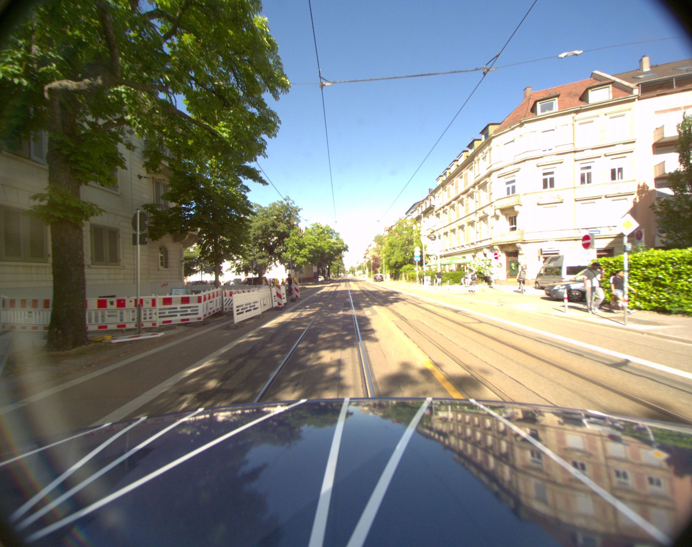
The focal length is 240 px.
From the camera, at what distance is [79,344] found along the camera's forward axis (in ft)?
17.6

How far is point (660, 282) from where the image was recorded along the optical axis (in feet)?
24.5

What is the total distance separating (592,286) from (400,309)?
673cm

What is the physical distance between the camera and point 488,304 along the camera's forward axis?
13.4 m

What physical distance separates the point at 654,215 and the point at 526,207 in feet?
25.7

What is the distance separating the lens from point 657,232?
781 inches

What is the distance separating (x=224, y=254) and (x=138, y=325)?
5.40 metres

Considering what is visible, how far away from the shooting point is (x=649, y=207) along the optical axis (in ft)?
65.4

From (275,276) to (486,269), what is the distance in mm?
39243

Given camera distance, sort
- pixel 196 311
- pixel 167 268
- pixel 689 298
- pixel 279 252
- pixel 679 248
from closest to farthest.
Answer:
1. pixel 689 298
2. pixel 196 311
3. pixel 167 268
4. pixel 679 248
5. pixel 279 252

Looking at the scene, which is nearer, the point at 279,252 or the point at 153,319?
the point at 153,319

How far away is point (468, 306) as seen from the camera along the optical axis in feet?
40.6

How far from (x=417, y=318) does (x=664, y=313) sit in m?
7.19

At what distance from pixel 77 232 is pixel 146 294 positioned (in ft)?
27.9

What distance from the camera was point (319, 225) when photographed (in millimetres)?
50077

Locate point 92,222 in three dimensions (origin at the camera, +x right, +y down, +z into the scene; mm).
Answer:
(-5849, -1235, 5569)

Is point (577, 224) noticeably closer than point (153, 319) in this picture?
No

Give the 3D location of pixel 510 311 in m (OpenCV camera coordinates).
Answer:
(7.27, 1.57, 10.81)

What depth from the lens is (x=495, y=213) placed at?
25.3 meters

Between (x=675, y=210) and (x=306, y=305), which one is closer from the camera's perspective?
(x=306, y=305)

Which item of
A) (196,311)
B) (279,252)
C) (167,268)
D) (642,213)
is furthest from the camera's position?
(279,252)

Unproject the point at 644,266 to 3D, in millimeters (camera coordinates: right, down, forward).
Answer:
(9715, -324, 7939)

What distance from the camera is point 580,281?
8.35m
